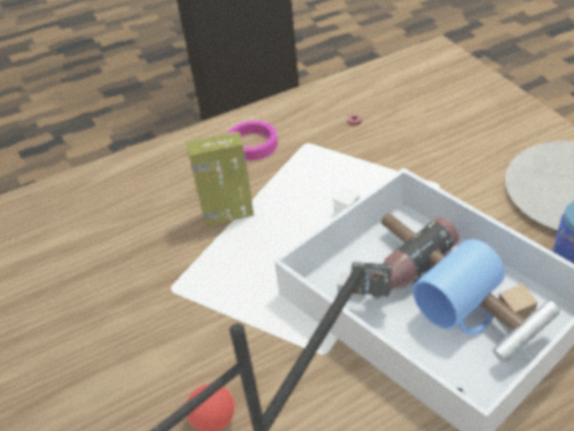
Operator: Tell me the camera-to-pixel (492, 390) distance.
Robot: About 1.0 m.
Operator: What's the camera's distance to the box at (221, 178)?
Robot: About 1.2 m.
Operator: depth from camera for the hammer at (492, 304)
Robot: About 1.0 m.
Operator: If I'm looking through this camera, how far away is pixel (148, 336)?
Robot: About 1.1 m.
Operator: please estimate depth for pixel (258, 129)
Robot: About 1.5 m.
